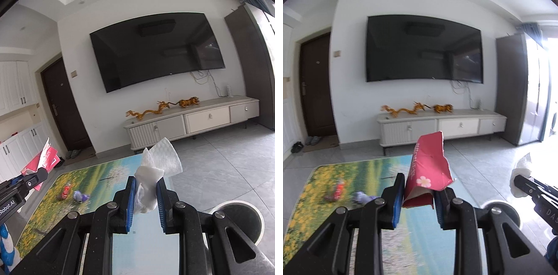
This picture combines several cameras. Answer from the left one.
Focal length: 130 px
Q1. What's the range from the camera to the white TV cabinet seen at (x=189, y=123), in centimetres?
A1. Around 133.3 centimetres.

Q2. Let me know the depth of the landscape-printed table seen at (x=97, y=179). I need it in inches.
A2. 18.9 inches.

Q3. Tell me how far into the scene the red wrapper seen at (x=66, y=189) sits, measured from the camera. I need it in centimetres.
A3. That's 42.7 centimetres.

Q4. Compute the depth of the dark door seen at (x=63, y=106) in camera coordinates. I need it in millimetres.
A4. It's about 2232 millimetres away.

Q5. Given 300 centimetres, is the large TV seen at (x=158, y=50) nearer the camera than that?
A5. yes

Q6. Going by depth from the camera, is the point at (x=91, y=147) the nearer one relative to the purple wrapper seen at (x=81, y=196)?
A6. no

